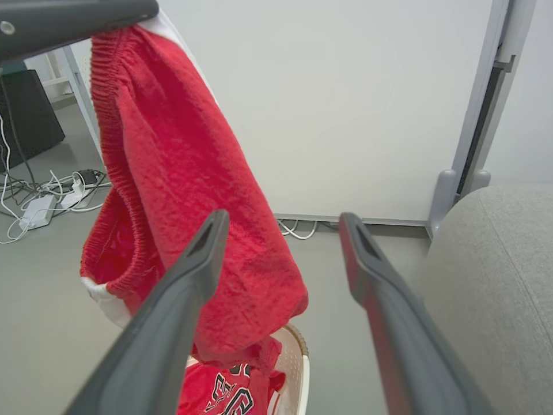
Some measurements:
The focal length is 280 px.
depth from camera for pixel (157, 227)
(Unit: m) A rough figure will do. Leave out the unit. 0.15
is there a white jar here nope
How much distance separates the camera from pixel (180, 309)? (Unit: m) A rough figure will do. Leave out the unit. 0.07
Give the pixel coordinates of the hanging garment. (179, 173)
